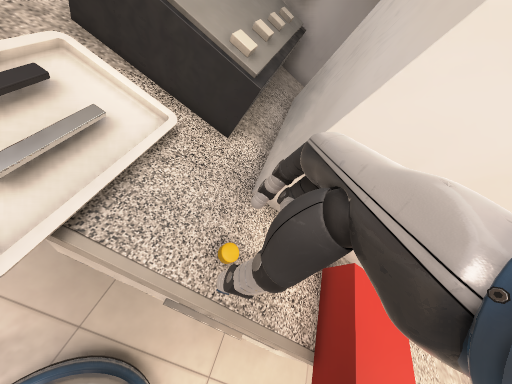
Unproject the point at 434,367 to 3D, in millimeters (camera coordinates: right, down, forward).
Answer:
(449, 441, 495)

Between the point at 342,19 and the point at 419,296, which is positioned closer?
the point at 419,296

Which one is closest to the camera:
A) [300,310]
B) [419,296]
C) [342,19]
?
[419,296]

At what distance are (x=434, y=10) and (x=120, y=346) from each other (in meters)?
1.27

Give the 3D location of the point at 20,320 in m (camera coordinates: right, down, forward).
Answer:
(-0.844, 0.461, 0.705)

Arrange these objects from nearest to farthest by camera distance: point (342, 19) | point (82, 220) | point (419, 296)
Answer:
point (419, 296), point (82, 220), point (342, 19)

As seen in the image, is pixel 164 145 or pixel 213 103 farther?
pixel 213 103

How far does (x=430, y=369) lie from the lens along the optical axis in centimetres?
48.3

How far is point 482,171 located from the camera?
24.5 centimetres

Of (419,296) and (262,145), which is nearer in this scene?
(419,296)

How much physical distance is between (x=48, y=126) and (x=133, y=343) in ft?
3.19

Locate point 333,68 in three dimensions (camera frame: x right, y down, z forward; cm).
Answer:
(18.5, -29.5, 47.0)

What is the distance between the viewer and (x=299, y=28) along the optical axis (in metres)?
0.62

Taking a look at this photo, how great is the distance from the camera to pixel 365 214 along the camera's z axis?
82 millimetres

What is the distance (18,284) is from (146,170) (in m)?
0.91

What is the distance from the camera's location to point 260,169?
1.520 feet

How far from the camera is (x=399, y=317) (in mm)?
71

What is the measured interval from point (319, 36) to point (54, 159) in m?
0.83

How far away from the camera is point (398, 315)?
0.07m

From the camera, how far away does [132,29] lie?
34.1 cm

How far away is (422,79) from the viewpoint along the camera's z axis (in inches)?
7.88

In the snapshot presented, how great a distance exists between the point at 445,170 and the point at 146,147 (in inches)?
16.81

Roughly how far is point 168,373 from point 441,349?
116.7 centimetres
